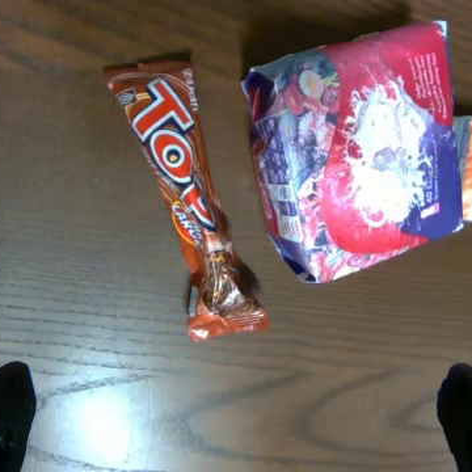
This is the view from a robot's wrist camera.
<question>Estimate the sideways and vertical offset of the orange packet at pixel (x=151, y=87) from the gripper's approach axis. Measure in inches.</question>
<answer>1.8 in to the left, 1.7 in up</answer>
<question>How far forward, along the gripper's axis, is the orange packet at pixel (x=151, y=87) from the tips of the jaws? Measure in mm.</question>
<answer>175 mm</answer>
